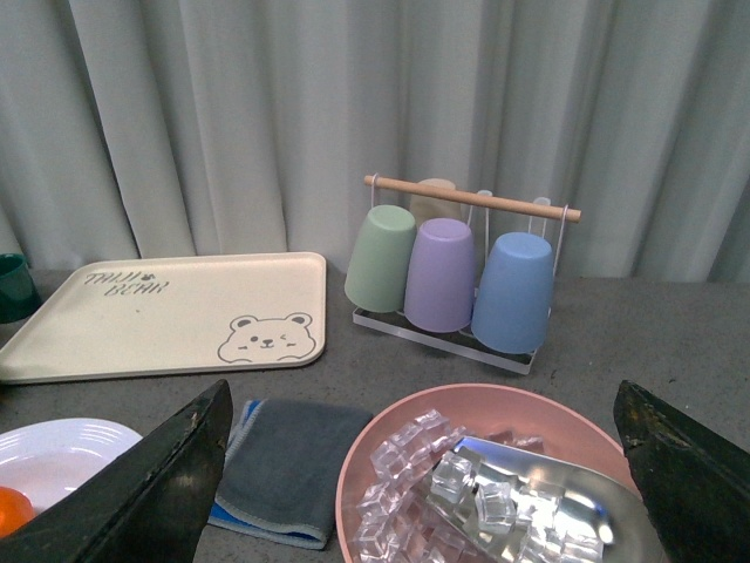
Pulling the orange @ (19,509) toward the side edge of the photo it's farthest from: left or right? Right.
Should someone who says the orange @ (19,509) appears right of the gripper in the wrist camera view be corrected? Yes.
